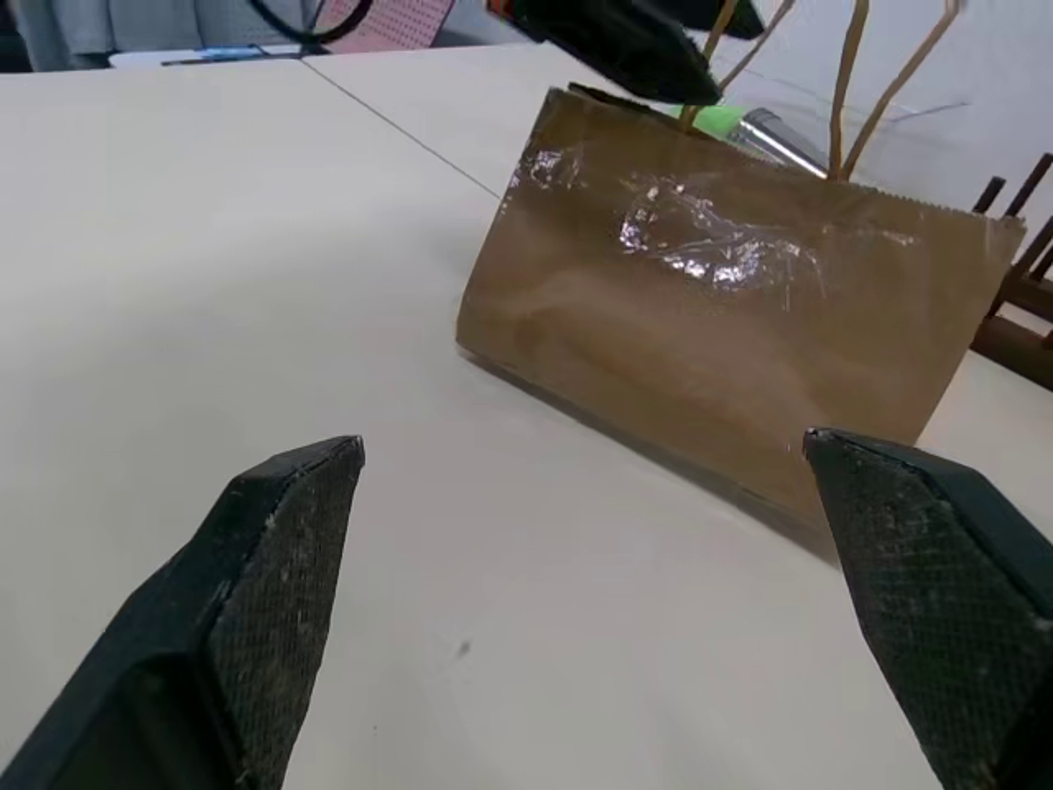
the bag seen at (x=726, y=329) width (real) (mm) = 128
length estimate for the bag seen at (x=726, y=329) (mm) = 198
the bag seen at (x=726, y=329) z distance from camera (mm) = 265
